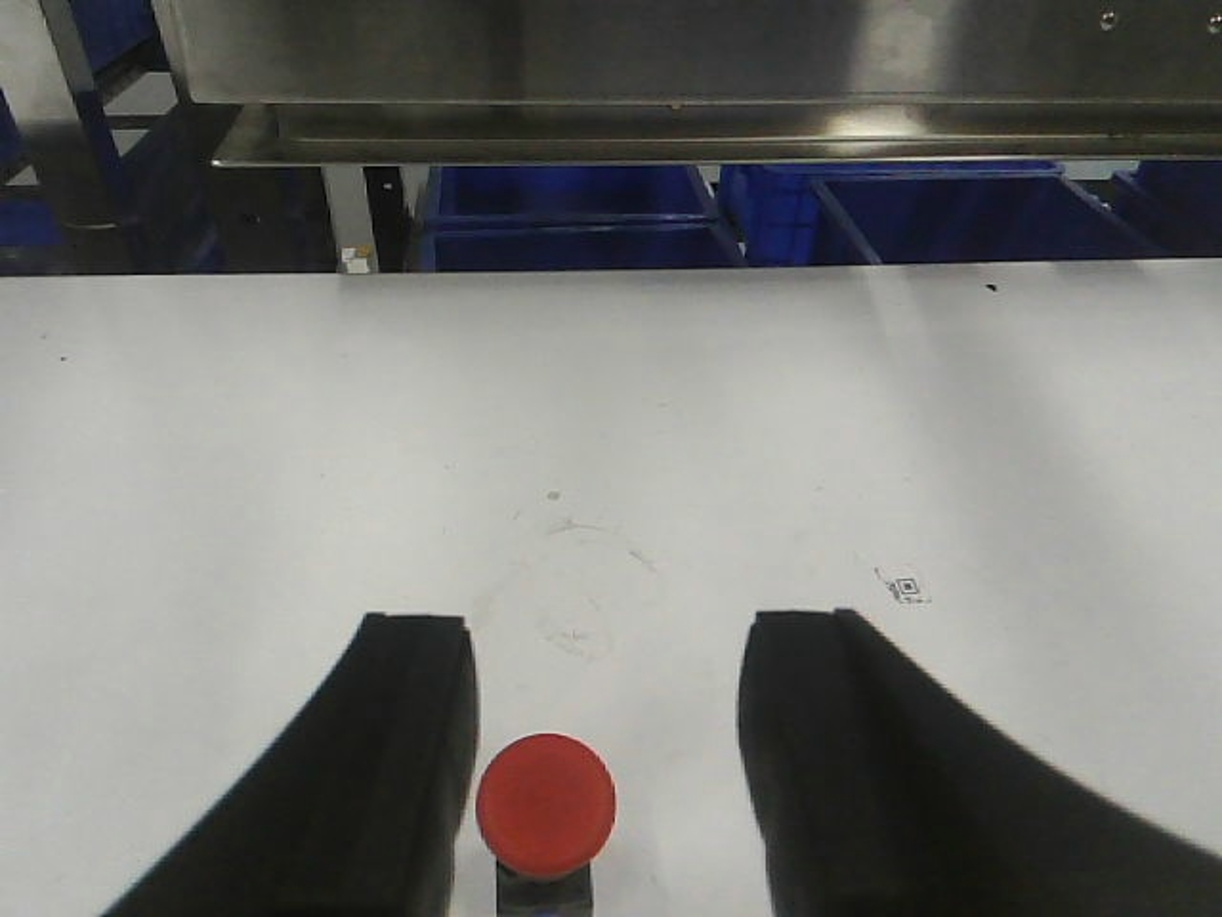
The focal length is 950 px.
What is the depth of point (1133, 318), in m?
0.553
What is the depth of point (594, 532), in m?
0.423
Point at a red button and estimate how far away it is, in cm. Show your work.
Position in the image: (545, 803)
Edge pixels: (496, 855), (596, 755)
Size in pixels = √((596 - 496)² + (855 - 755)²) = 141 px
Real size ≈ 3.8 cm
Distance = focal length · real size / size in pixels = 950 · 3.8 / 141 = 25.6 cm
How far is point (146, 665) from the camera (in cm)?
36.7
